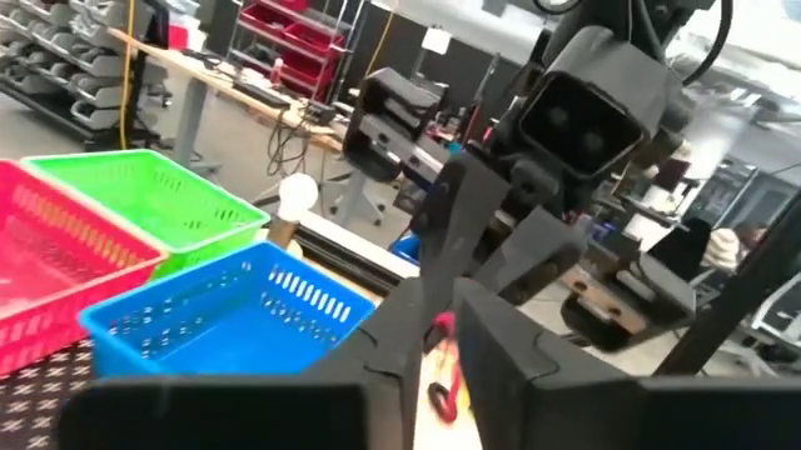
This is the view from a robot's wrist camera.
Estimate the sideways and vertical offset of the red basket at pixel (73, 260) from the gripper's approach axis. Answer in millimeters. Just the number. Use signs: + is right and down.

-248, 65

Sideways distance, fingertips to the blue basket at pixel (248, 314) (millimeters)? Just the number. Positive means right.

-137

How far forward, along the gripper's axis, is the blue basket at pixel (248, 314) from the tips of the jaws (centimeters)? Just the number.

18.8

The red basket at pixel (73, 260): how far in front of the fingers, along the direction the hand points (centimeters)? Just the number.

16.5

